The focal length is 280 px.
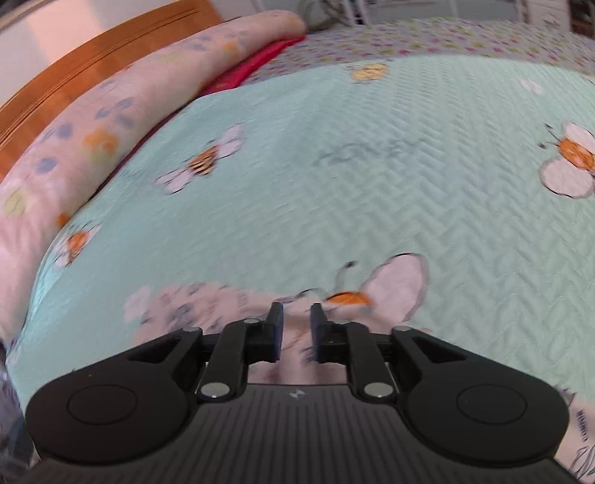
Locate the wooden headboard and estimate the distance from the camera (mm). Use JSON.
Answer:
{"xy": [93, 63], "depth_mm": 691}

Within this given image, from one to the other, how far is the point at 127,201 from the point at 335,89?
1.450 feet

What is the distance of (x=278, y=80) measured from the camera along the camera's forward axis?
59.9 centimetres

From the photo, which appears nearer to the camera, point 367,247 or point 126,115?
point 367,247

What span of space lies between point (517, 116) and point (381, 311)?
32.4 cm

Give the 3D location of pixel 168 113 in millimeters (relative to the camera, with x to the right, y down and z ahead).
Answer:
(-371, -367, 660)

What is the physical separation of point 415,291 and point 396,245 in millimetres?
44

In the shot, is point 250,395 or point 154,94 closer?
point 250,395

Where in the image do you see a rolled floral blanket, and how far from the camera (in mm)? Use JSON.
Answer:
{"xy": [93, 142], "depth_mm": 459}

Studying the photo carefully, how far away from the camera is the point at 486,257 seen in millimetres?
173

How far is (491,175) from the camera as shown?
0.215m

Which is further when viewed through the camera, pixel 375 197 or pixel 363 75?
pixel 363 75

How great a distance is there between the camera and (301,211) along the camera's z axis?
0.274 m

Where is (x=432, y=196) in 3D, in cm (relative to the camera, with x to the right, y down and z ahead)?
(12.0, -4.3, 22.8)

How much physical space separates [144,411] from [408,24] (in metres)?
1.249

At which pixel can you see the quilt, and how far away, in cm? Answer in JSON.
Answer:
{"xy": [372, 168], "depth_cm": 27.9}

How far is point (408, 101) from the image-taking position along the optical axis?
13.72 inches

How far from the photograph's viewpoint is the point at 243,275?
9.75 inches

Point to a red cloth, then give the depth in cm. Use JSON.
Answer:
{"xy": [242, 73], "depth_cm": 83.2}

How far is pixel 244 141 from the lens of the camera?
0.421 metres

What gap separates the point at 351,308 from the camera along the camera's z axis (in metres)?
0.184
